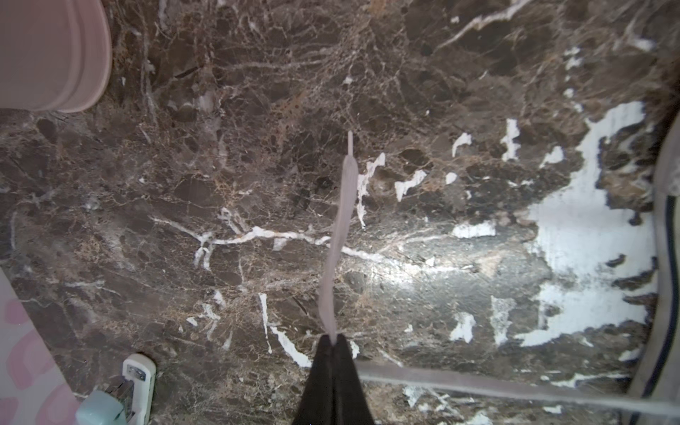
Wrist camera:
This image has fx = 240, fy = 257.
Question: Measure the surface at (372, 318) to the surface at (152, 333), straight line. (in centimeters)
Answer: 20.5 cm

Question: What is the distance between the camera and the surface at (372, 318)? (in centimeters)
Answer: 17.5 cm

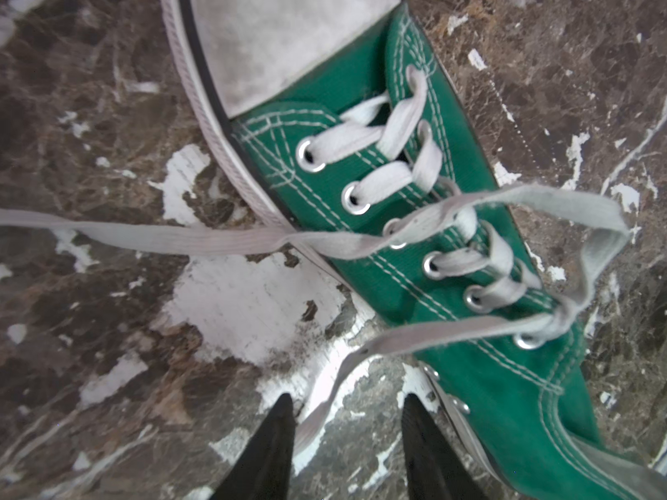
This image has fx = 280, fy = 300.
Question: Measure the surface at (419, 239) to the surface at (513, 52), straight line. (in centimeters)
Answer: 13.0 cm

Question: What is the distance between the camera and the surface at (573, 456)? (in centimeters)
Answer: 10.1 cm

